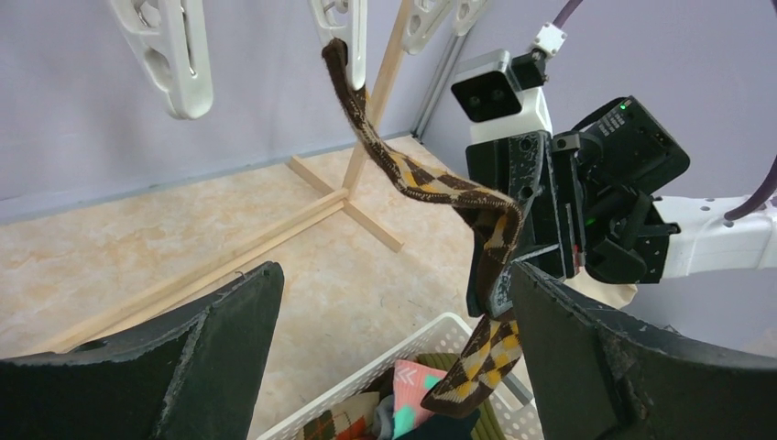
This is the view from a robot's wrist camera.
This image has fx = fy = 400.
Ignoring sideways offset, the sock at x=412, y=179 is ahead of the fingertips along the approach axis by 2.4 in.
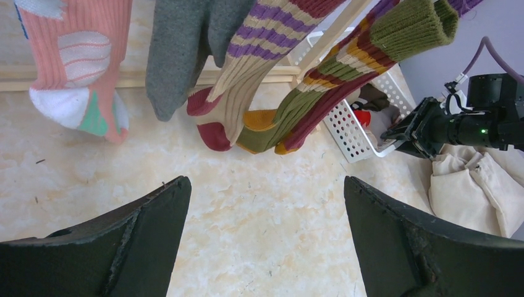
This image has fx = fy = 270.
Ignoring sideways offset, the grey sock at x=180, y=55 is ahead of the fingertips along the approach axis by 5.6 in.
